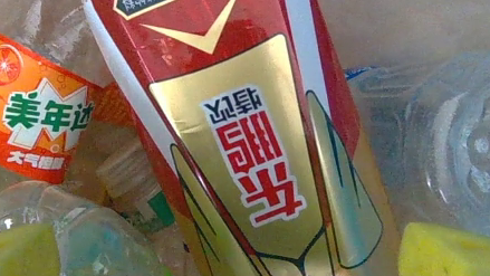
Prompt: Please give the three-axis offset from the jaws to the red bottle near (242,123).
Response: Right 4 mm, then up 11 mm, then forward 32 mm.

